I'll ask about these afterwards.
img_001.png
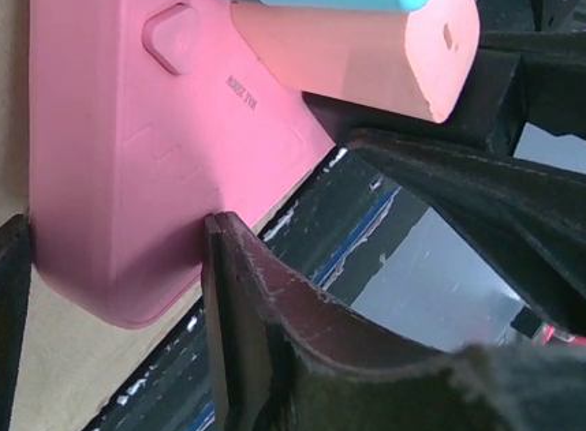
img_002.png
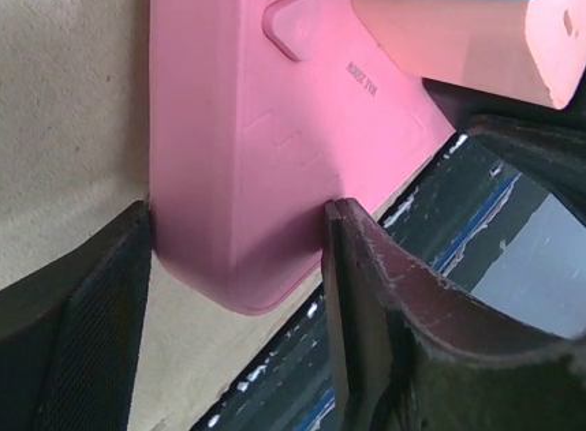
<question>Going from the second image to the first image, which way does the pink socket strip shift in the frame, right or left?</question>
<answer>left</answer>
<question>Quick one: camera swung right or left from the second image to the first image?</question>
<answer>right</answer>
